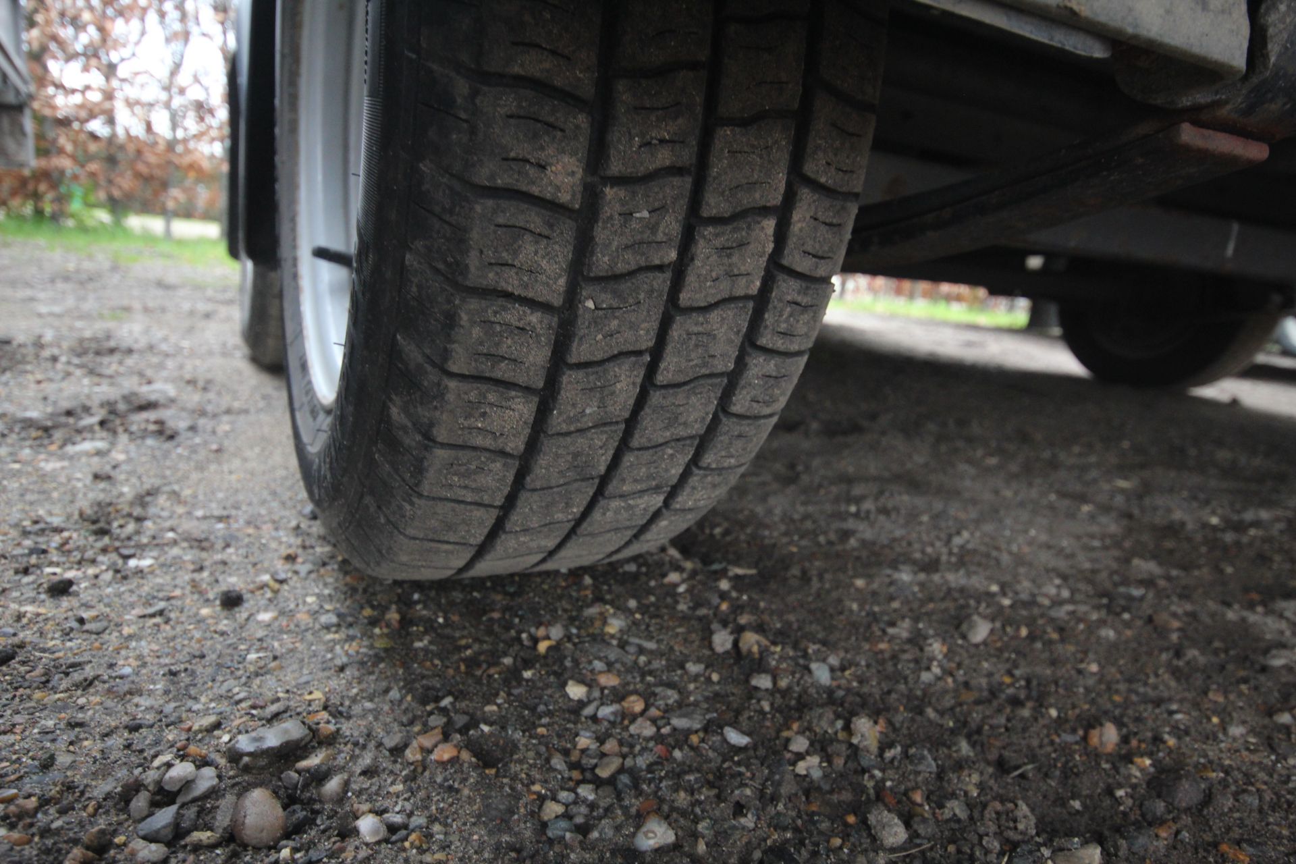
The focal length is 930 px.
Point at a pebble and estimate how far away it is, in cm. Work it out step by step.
Location: (270, 741)
Edges: (227, 752), (310, 731)
Apparent size = sqrt((310 - 227)^2 + (752 - 731)^2) = 86 px
Actual size: about 2.7 cm
Distance = focal length * actual size / apparent size = 930 * 2.7 / 86 = 29.2 cm
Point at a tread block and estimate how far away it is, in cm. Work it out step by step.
Location: (502, 136)
Edges: (419, 106), (583, 166)
Apparent size = sqrt((583 - 419)^2 + (166 - 106)^2) = 175 px
Actual size: about 4.5 cm
Distance = focal length * actual size / apparent size = 930 * 4.5 / 175 = 23.9 cm
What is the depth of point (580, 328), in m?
0.268
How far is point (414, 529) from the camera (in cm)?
30.5
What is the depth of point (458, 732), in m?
0.316
